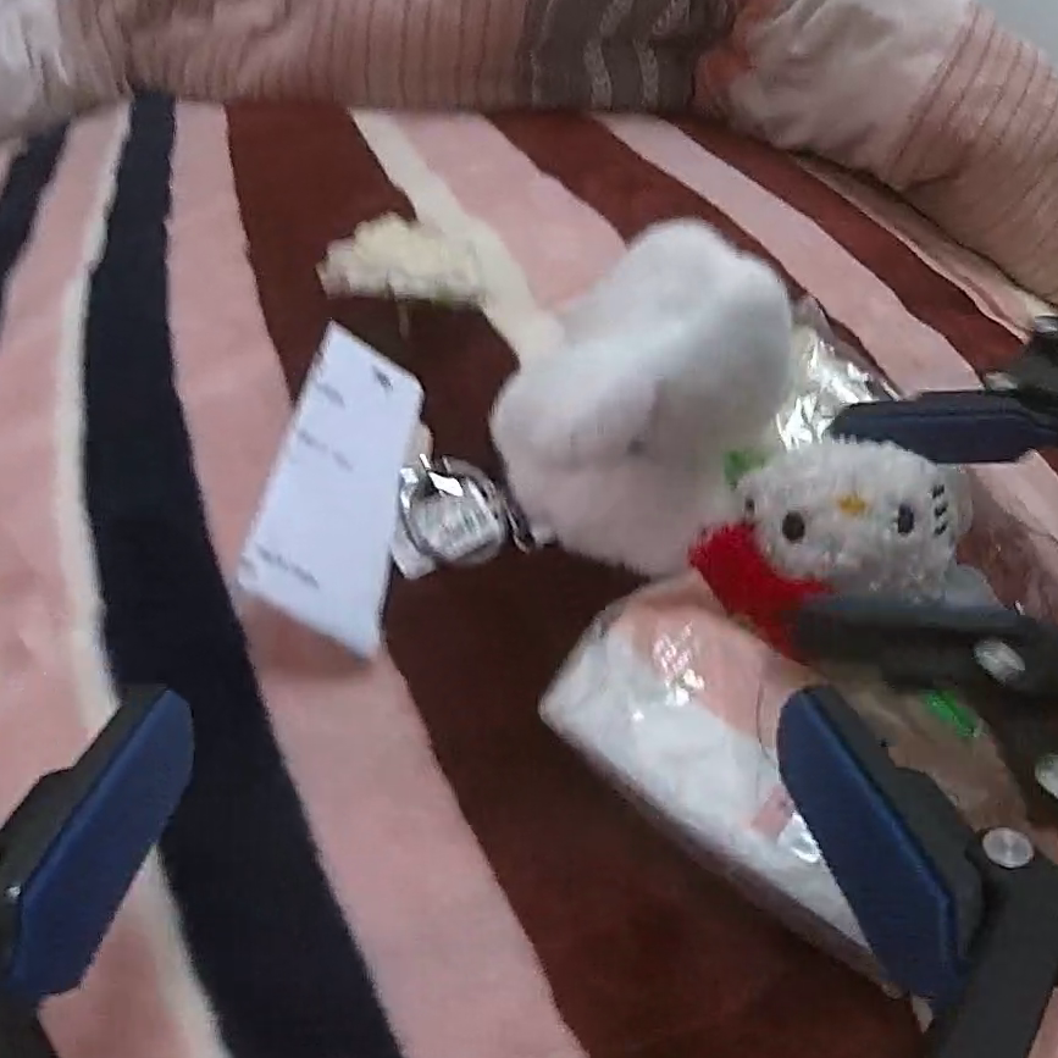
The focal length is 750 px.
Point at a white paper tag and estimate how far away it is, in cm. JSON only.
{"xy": [328, 515], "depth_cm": 17.6}
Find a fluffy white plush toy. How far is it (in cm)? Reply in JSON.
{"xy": [613, 432], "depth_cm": 15.9}
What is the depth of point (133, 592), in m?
0.17
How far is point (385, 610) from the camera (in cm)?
18.0
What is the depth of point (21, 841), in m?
0.07
